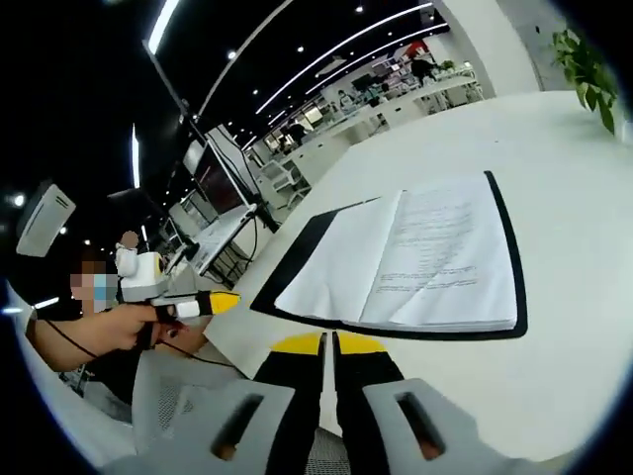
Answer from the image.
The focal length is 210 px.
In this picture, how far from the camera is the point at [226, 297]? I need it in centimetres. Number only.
26.9
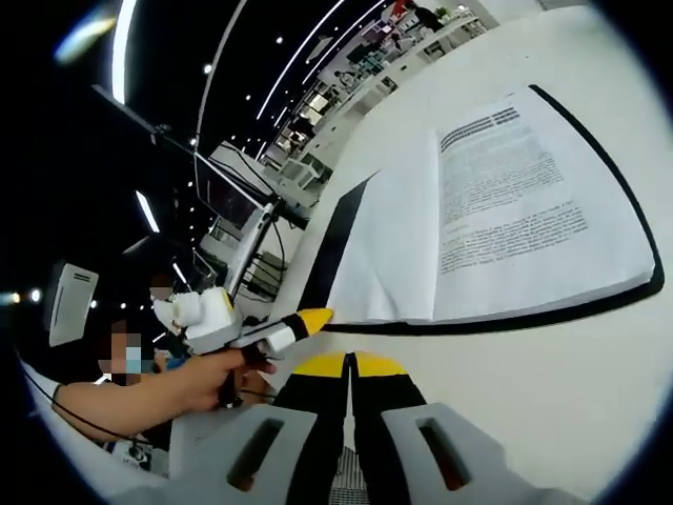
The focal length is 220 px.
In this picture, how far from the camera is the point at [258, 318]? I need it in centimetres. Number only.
171.3
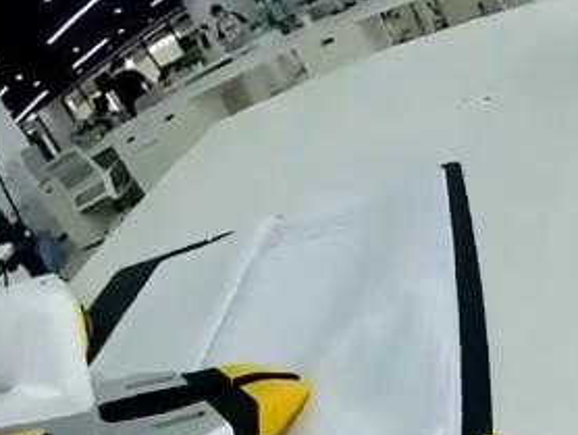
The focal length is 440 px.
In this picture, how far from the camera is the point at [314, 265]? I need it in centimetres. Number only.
35.2
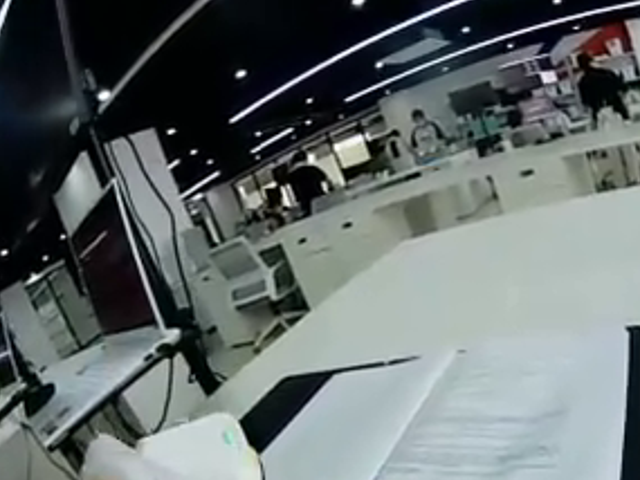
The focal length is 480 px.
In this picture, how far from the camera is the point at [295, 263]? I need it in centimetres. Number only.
324.6
